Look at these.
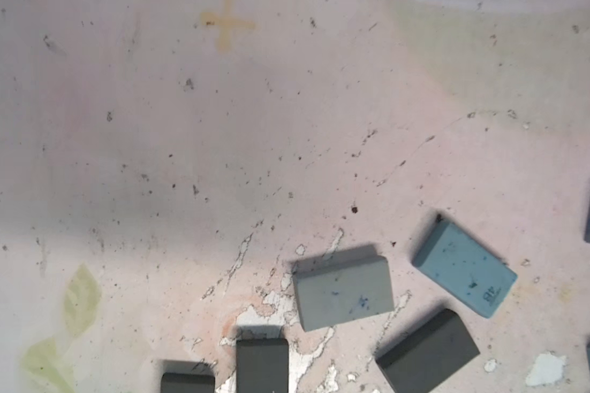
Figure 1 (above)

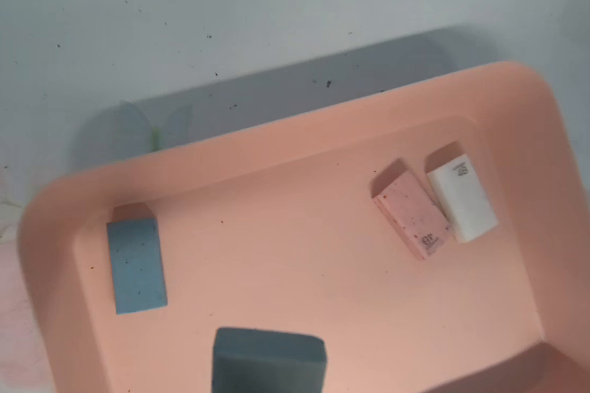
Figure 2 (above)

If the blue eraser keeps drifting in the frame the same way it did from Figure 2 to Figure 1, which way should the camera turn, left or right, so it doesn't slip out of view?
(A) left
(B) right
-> B
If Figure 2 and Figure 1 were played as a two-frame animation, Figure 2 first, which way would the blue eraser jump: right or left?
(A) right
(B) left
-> A
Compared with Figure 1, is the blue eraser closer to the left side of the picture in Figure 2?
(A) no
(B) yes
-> B
